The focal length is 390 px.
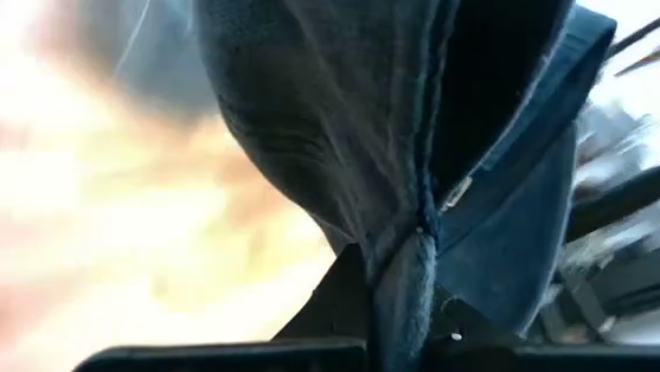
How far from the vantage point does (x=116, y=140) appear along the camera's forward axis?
0.355m

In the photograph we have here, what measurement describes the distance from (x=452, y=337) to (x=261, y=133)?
0.260 ft

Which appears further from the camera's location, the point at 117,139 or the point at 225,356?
the point at 117,139

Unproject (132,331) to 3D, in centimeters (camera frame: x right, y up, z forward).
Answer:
(-14.6, -10.7, 28.3)

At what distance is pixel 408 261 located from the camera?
7.4 cm

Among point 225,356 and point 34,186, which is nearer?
point 225,356

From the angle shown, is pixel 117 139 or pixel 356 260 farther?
pixel 117 139

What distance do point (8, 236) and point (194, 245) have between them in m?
0.136

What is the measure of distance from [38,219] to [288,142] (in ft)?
0.836

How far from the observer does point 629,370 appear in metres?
0.035

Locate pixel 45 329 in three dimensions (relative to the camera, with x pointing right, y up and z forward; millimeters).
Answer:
(-181, -92, 245)

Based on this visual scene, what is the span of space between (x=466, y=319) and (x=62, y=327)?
0.926 ft

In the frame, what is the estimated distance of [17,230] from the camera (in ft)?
0.859

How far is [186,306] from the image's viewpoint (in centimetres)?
32.4

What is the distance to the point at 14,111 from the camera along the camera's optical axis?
300mm

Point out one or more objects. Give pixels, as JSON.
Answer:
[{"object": "hat", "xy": [435, 159]}]

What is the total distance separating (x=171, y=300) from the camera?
1.040 feet

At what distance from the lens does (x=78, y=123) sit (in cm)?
33.5
